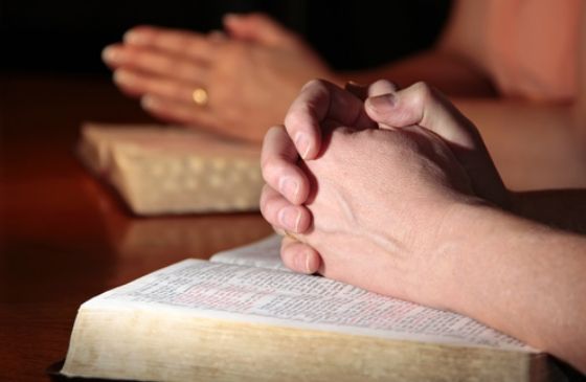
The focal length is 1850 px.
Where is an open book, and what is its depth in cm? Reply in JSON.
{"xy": [279, 329], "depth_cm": 81.8}
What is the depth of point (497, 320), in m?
0.839
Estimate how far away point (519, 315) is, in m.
0.829
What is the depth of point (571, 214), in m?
1.028
